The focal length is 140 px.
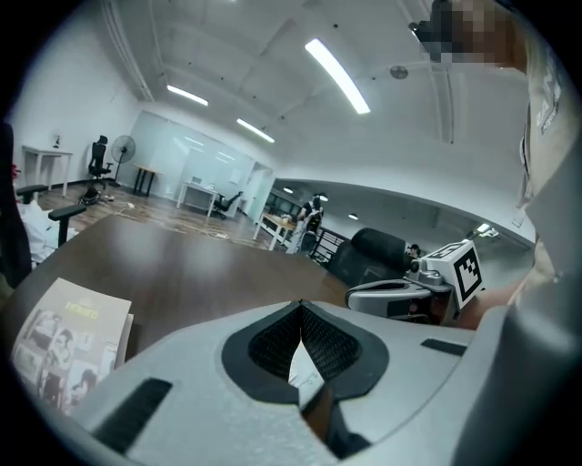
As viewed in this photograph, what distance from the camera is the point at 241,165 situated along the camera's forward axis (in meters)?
4.30

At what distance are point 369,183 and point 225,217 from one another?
161.77 inches

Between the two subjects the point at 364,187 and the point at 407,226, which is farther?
the point at 407,226

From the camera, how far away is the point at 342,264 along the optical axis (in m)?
0.89

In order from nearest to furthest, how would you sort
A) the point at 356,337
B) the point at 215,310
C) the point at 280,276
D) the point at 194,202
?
1. the point at 356,337
2. the point at 215,310
3. the point at 280,276
4. the point at 194,202

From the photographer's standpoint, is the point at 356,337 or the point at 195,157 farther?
the point at 195,157

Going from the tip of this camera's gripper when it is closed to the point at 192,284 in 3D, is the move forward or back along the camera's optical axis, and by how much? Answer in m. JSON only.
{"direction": "forward", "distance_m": 0.188}

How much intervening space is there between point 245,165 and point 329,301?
16.572 feet

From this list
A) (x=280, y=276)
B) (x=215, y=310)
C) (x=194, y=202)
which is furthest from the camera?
(x=194, y=202)

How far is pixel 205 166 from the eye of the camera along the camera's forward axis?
11.972 ft

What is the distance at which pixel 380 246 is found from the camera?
746 millimetres

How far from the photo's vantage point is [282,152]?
4886 millimetres

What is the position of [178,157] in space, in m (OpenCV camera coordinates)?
(-3.481, -2.276, 3.057)

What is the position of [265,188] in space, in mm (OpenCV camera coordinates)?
(-1164, -1708, 5089)

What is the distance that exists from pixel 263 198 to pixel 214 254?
15.963 feet

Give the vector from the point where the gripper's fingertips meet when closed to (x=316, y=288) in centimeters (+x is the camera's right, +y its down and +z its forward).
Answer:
(9.1, 20.0, 49.2)

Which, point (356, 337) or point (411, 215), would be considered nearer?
point (356, 337)

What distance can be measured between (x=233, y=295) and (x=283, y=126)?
5.00 metres

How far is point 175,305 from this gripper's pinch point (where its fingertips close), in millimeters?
300

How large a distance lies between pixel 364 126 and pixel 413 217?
9.786 feet

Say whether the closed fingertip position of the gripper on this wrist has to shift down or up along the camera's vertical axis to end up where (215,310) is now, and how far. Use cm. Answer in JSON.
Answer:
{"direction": "down", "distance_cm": 12.4}

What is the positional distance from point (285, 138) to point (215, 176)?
2789 millimetres

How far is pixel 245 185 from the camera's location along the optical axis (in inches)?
182.95

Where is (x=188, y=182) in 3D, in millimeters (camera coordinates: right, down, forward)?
(-2890, -1374, 3055)

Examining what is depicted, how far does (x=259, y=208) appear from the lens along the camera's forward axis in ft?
16.75

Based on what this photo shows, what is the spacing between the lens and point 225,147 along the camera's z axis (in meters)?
3.79

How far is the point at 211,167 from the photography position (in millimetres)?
3767
